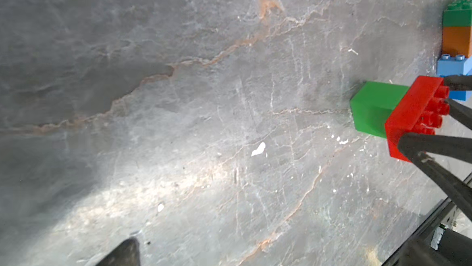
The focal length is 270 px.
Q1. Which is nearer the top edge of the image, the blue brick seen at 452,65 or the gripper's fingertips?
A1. The blue brick seen at 452,65

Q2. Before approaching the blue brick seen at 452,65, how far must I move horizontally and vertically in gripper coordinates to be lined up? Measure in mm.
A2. Right 241 millimetres / down 38 millimetres

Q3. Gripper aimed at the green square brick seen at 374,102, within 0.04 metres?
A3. No

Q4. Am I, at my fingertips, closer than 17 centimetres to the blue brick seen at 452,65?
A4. No

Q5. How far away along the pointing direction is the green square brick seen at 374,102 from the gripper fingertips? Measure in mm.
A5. 134 millimetres

